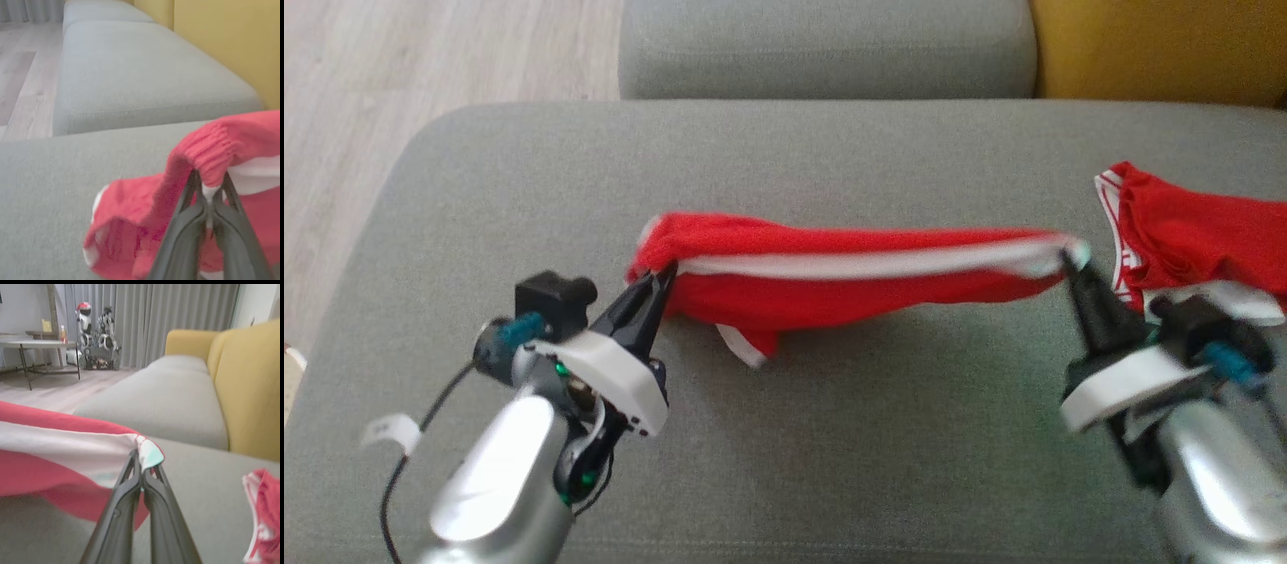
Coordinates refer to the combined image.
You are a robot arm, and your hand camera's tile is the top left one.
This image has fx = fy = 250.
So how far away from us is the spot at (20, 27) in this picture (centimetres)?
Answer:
308.2 cm.
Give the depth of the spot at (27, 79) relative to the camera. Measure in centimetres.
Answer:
Estimated at 173.1 cm.
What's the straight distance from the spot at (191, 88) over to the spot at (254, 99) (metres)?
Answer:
approx 0.196 m
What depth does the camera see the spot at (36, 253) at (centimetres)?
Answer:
Approximately 25.2 cm.
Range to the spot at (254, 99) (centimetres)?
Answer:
Its depth is about 67.6 cm.
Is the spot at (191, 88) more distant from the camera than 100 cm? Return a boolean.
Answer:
False
